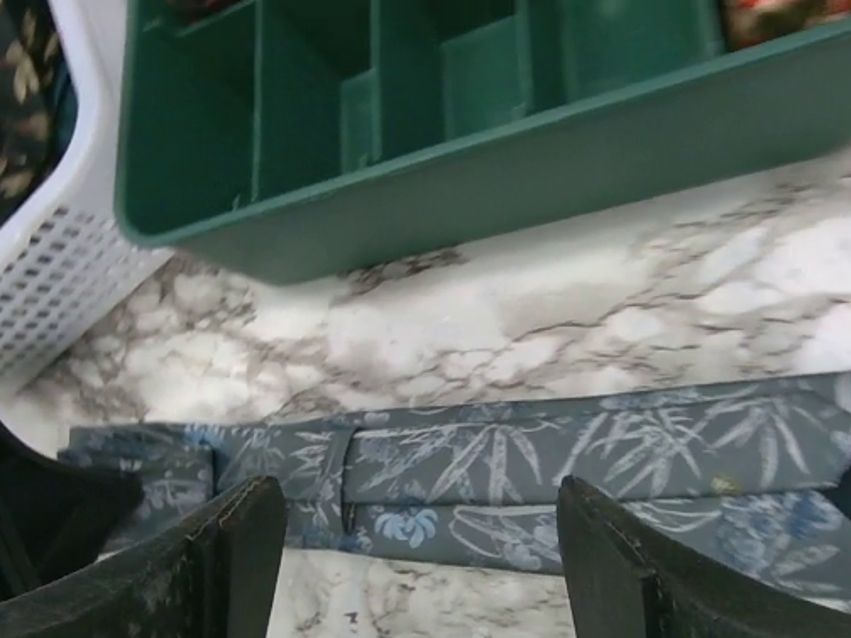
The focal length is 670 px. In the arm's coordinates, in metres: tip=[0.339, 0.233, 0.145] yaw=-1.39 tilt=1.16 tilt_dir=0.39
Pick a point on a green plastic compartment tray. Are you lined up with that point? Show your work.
Green plastic compartment tray: at (310, 137)
Going straight down, the gripper lands at: (573, 528)
Offset right in the image ≈ -0.102 m
Offset up in the image ≈ 0.185 m
Image right, in the arm's axes = (cos(yaw), sin(yaw)) = (cos(-1.39), sin(-1.39)) = (0.180, -0.984)
Image up, in the arm's axes = (-sin(yaw), cos(yaw)) = (0.984, 0.180)
Move = offset right × image right + offset up × image up = -0.102 × (0.180, -0.984) + 0.185 × (0.984, 0.180) = (0.164, 0.134) m
Goal = tip + move = (0.339, 0.233) + (0.164, 0.134) = (0.503, 0.367) m
Distance to move = √(0.164² + 0.134²) = 0.212 m
Lined up (within 0.02 m)? 0.212 ≥ 0.02, so no
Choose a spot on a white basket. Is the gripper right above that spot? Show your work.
White basket: at (58, 264)
Going straight down, the gripper lands at: (573, 528)
Offset right in the image ≈ -0.229 m
Offset up in the image ≈ 0.134 m
Image right, in the arm's axes = (cos(yaw), sin(yaw)) = (cos(-1.39), sin(-1.39)) = (0.180, -0.984)
Image up, in the arm's axes = (-sin(yaw), cos(yaw)) = (0.984, 0.180)
Move = offset right × image right + offset up × image up = -0.229 × (0.180, -0.984) + 0.134 × (0.984, 0.180) = (0.091, 0.249) m
Goal = tip + move = (0.339, 0.233) + (0.091, 0.249) = (0.430, 0.482) m
Distance to move = √(0.091² + 0.249²) = 0.265 m
Lined up (within 0.02 m)? 0.265 ≥ 0.02, so no
